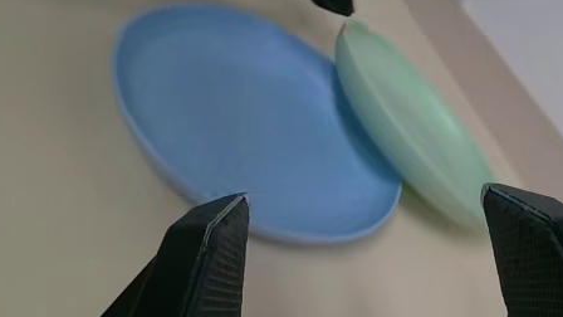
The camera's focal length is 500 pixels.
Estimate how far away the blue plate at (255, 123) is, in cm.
30.3
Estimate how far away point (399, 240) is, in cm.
32.9
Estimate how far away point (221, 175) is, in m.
0.263
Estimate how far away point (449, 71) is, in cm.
60.6
